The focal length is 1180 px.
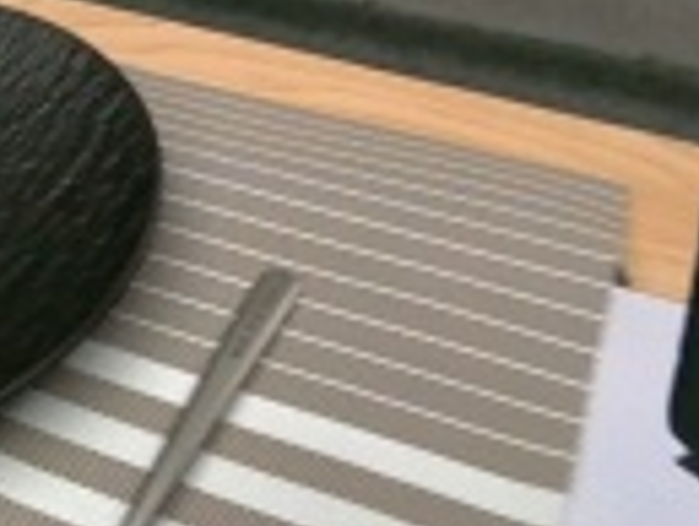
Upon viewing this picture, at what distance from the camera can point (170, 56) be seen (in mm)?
464

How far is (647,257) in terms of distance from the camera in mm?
396

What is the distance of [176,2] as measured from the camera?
1478 mm

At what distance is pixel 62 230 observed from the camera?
354mm

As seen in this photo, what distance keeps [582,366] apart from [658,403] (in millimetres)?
22

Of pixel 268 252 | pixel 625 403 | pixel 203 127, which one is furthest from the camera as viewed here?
pixel 203 127

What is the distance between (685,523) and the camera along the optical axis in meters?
0.32

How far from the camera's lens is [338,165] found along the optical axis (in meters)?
0.41

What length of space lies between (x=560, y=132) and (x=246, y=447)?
0.616 feet

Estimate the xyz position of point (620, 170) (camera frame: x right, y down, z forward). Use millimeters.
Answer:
(91, -33, 434)

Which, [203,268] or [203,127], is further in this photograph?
[203,127]

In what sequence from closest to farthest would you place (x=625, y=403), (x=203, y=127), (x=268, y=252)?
(x=625, y=403)
(x=268, y=252)
(x=203, y=127)

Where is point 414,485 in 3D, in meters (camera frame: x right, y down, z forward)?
(0.015, 0.058, 0.324)

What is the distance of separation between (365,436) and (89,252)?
9.5cm

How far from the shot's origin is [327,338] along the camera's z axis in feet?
1.16

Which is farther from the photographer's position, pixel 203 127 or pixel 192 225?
pixel 203 127

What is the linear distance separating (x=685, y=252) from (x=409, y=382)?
0.11 metres

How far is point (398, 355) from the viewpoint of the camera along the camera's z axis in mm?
352

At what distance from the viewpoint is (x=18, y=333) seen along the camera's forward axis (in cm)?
32.3

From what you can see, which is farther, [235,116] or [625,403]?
[235,116]

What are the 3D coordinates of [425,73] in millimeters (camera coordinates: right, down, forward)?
(84, -221, 1402)

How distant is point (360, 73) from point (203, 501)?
0.698ft

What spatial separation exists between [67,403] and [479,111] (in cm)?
20.3
